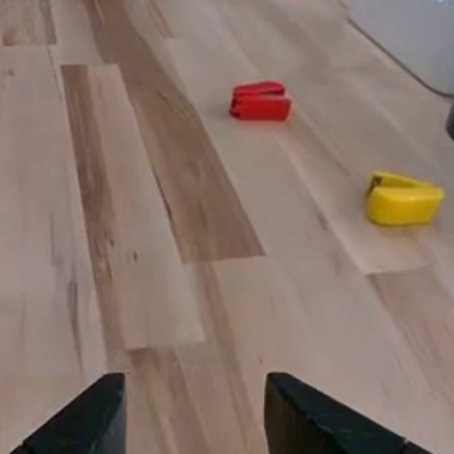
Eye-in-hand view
the yellow stapler at pixel (402, 197) z distance from camera (millimeters) = 293
the yellow stapler at pixel (402, 197) width, estimated (millimeters) = 39
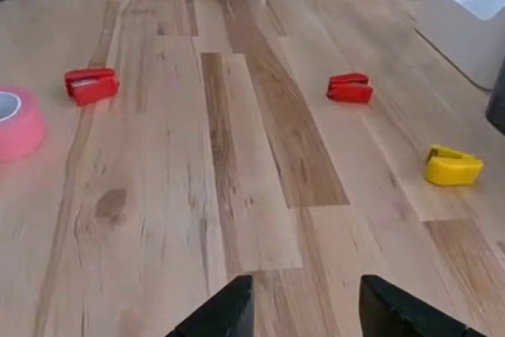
the yellow stapler at pixel (452, 167) z distance from camera (millimeters) = 301
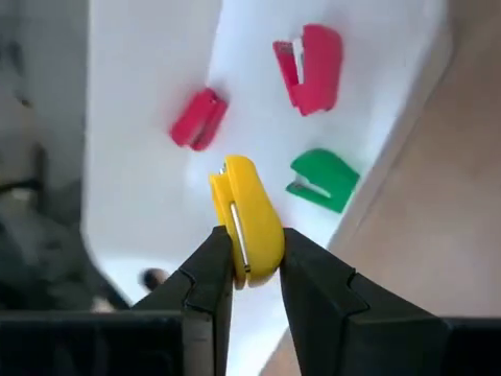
the red stapler at pixel (309, 56) z distance from camera (millimeters) = 161
